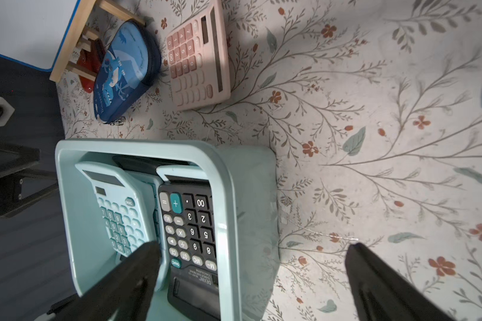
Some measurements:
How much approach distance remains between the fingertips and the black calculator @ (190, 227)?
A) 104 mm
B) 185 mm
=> A
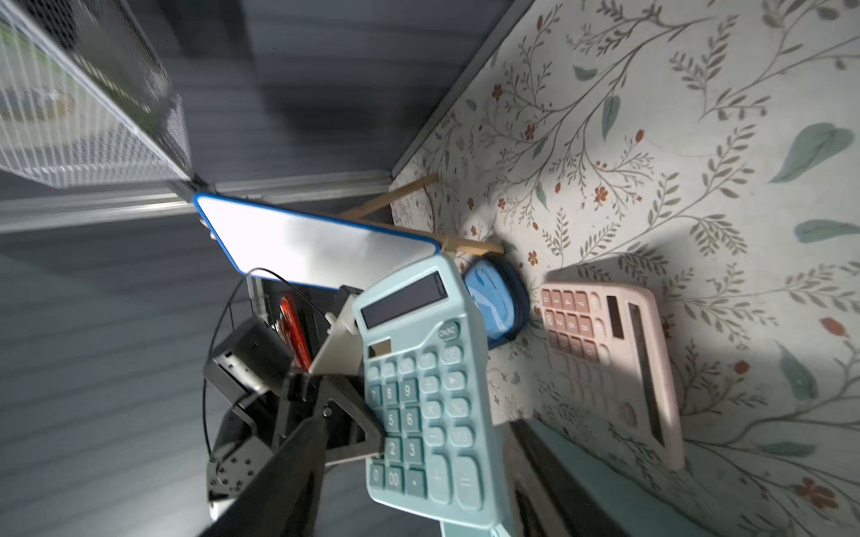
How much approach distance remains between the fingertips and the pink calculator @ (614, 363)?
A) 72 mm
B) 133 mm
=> B
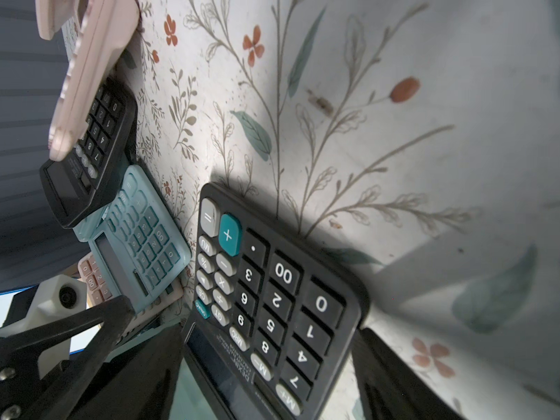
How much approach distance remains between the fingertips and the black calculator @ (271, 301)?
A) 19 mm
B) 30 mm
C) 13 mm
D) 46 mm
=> B
